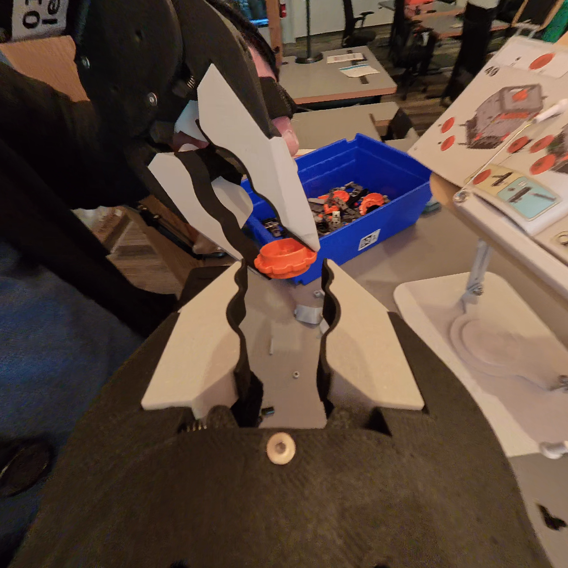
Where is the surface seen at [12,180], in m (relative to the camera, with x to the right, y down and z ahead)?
(-0.246, -0.094, 0.216)

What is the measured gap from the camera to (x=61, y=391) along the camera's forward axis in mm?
196

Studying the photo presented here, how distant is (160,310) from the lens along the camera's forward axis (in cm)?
38.7

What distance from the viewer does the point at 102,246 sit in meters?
0.31

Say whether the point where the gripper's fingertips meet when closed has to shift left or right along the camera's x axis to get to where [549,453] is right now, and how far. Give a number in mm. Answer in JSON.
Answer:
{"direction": "right", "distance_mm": 188}

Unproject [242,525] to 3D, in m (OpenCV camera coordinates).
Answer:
(-0.007, 0.040, 0.040)

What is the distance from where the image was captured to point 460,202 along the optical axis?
0.748 feet

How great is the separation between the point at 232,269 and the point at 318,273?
0.29 meters

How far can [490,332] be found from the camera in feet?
1.02

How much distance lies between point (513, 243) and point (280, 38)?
4814mm

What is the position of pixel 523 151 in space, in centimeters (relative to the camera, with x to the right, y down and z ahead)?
(20.3, -11.2, 20.2)

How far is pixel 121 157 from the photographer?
28.7 centimetres

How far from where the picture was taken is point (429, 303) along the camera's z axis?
353 millimetres

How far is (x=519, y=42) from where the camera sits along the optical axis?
0.23 m

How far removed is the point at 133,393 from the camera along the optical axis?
0.208ft

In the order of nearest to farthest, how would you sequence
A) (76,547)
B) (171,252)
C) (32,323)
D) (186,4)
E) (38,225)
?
(76,547) → (186,4) → (32,323) → (38,225) → (171,252)

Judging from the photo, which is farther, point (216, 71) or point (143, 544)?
point (216, 71)

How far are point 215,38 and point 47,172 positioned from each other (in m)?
0.30

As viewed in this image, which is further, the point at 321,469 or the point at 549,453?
the point at 549,453

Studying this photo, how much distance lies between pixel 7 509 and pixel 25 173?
0.28 meters

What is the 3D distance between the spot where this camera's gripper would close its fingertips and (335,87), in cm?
193.3

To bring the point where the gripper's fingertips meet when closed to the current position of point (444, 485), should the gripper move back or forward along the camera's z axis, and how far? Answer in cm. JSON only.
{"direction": "back", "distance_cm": 10.8}

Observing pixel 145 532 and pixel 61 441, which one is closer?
pixel 145 532

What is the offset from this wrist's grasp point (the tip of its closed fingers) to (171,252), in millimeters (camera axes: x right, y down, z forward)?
(-353, -84, 595)

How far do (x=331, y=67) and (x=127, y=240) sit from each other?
2195 millimetres

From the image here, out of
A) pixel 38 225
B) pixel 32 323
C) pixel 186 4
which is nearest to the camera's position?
pixel 186 4

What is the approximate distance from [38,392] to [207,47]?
25.3cm
